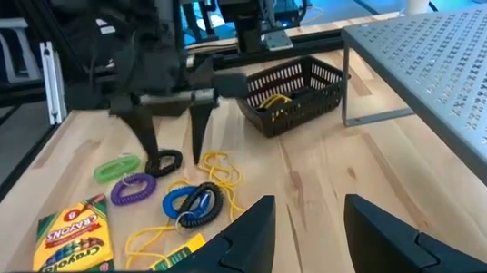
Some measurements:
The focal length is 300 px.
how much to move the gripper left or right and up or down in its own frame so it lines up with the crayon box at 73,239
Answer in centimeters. left: 23.6 centimeters; down: 12.8 centimeters
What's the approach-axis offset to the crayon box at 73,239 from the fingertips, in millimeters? 161 millimeters
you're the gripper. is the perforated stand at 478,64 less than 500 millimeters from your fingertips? yes
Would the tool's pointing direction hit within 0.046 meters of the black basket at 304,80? yes
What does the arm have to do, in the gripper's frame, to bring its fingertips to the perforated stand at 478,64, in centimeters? right: 14.6 centimeters; up: 4.6 centimeters; forward: 15.9 centimeters
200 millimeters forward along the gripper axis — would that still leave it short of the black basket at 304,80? yes
